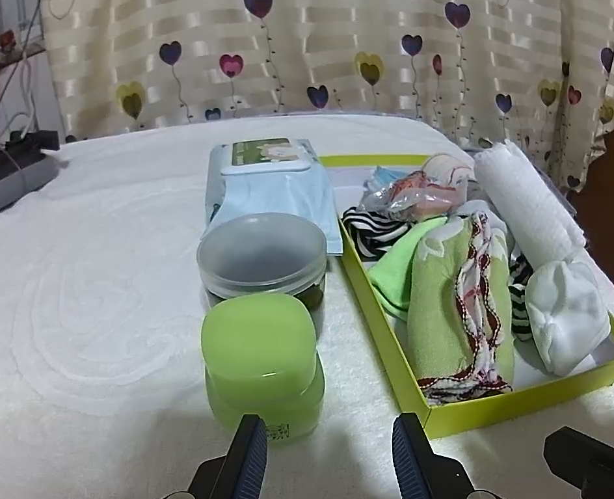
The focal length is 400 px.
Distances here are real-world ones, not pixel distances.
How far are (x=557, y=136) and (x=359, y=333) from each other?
0.982m

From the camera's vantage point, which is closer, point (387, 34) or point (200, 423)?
point (200, 423)

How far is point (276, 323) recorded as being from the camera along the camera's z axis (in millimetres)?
164

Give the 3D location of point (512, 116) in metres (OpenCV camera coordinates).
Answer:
(0.488, -0.345, 0.854)

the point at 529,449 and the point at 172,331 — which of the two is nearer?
the point at 529,449

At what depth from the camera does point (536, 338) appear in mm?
198

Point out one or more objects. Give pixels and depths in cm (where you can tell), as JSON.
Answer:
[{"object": "white rolled towel", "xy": [523, 205], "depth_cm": 23.4}, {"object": "clear lidded tub", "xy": [263, 260]}, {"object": "green jar", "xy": [260, 358], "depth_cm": 15.0}, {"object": "yellow-green box", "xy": [530, 403], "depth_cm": 17.3}]

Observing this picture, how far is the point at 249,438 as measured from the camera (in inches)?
3.82

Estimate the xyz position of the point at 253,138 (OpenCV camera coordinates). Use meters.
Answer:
(-0.072, -0.152, 0.527)

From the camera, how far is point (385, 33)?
2.374 feet

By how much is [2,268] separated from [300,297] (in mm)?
313

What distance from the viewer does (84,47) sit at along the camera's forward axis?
565 millimetres

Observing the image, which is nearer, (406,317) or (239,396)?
(239,396)

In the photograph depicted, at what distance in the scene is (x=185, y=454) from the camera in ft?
0.557

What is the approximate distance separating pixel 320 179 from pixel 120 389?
0.617 ft

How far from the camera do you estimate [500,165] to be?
251mm

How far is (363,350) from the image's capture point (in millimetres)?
225

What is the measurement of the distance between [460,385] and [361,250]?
0.129 meters
